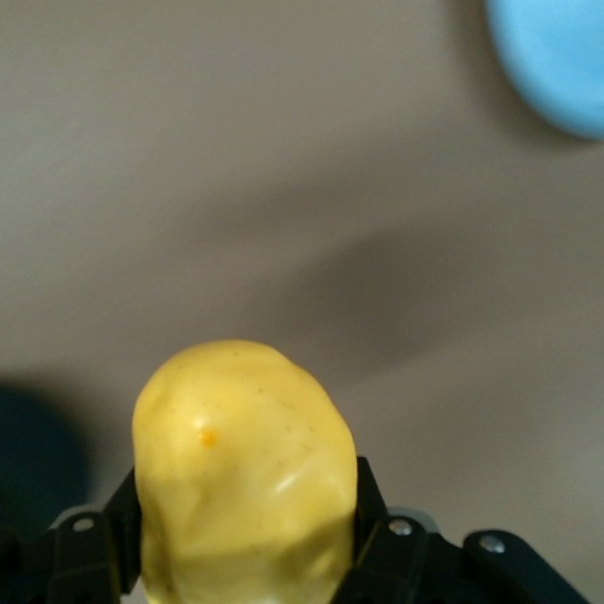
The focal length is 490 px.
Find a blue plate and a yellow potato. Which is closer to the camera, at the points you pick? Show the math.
Blue plate: at (599, 65), depth ≈ 31.0 cm
Yellow potato: at (245, 455), depth ≈ 11.4 cm
Depths: 11.4 < 31.0
Closer to the camera: yellow potato
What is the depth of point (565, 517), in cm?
42.4
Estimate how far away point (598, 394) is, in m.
0.392
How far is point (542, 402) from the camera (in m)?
0.385
